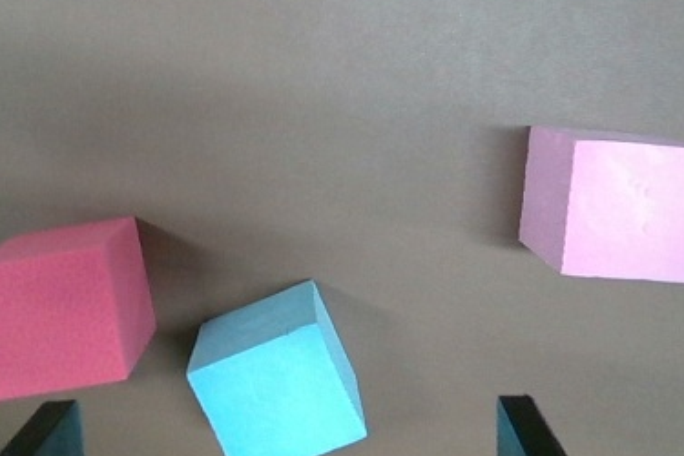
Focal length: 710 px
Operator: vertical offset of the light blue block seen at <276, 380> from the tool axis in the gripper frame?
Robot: 2.1 inches down
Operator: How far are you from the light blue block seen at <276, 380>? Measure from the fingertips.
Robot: 5.5 inches
